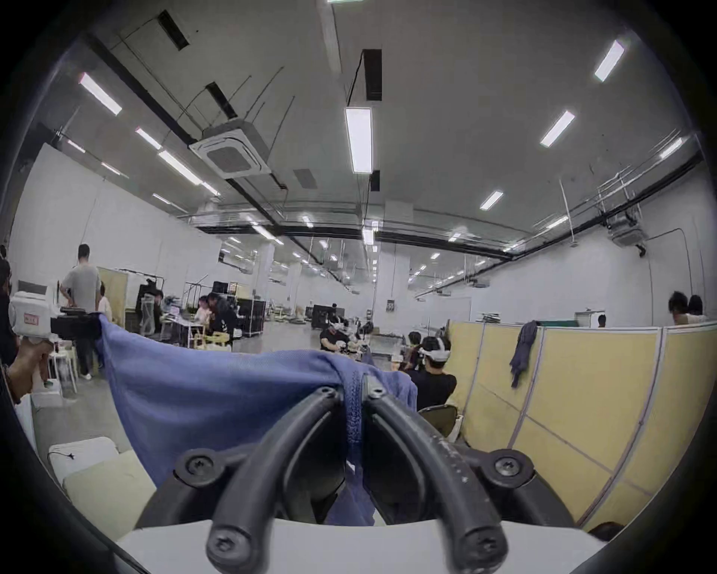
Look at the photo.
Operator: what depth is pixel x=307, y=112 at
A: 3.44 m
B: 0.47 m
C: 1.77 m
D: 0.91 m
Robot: A: 3.44 m
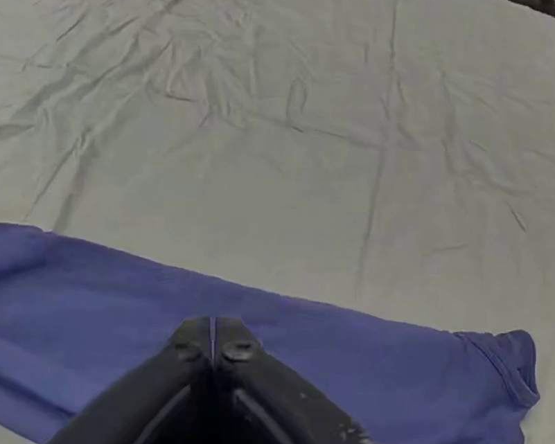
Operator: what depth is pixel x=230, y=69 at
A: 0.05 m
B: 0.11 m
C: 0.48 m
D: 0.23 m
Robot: C: 0.48 m
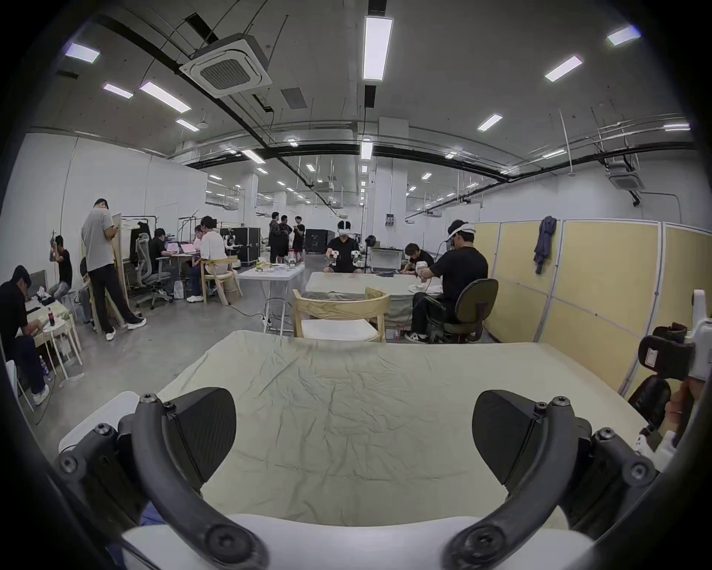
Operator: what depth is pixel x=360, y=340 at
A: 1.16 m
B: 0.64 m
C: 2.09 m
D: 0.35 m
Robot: A: 1.16 m
